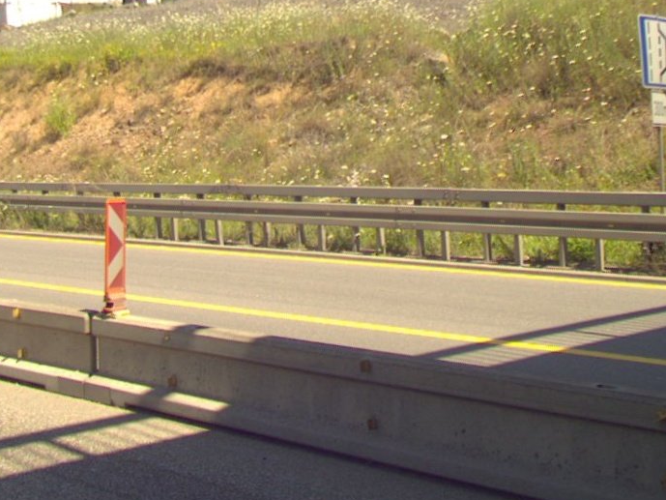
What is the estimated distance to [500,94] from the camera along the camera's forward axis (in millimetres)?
18771

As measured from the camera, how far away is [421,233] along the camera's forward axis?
14491mm

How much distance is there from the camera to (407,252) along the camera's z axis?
13.6 metres

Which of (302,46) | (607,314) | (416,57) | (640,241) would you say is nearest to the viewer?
(607,314)

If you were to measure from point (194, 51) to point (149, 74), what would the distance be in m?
1.40

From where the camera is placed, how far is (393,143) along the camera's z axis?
1860 centimetres

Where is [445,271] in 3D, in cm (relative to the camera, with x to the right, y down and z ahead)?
(131, 24, 1191)

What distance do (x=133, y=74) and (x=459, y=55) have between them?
1043cm

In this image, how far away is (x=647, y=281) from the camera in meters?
10.8

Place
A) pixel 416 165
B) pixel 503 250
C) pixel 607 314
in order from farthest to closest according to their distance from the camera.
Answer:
pixel 416 165
pixel 503 250
pixel 607 314

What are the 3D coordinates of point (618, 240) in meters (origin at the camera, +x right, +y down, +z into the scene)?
(3.28, -0.14, 11.73)

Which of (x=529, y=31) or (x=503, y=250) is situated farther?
(x=529, y=31)

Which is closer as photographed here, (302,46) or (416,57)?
(416,57)

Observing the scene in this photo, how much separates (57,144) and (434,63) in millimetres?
10698

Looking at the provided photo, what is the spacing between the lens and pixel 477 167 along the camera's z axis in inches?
629

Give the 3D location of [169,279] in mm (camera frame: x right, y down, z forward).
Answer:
(-1948, 332, 11371)

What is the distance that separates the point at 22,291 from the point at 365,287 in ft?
12.3

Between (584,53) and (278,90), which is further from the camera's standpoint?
(278,90)

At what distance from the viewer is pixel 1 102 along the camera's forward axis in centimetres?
2987

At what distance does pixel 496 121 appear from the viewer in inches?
711

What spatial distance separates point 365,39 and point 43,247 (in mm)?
9999

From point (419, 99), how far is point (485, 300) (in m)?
11.4

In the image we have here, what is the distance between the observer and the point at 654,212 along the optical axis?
38.3 feet
